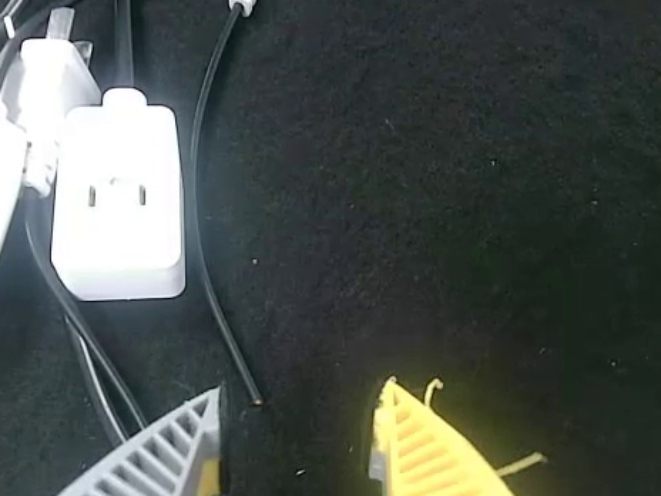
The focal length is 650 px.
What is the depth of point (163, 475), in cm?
10.3
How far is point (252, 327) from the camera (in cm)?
17.6
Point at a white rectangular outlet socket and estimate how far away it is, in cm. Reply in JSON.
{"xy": [120, 195], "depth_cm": 16.0}
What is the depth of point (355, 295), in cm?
18.2
